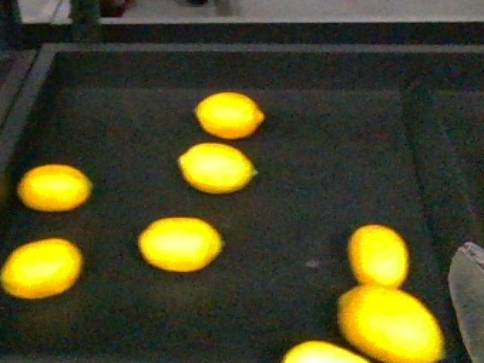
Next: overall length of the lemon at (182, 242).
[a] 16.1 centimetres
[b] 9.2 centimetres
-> [b]
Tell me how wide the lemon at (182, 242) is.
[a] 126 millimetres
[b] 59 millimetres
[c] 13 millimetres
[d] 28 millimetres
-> [b]
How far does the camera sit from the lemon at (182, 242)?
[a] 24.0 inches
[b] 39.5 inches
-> [a]
